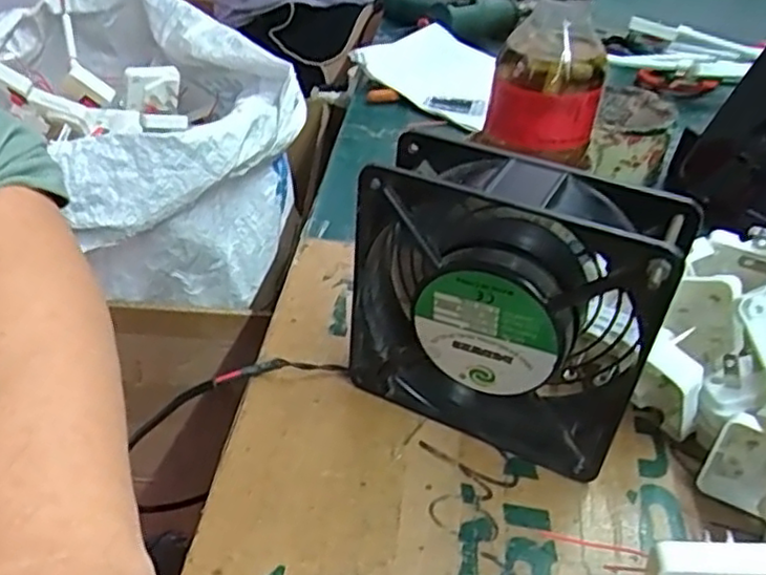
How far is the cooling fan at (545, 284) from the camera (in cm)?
29.6
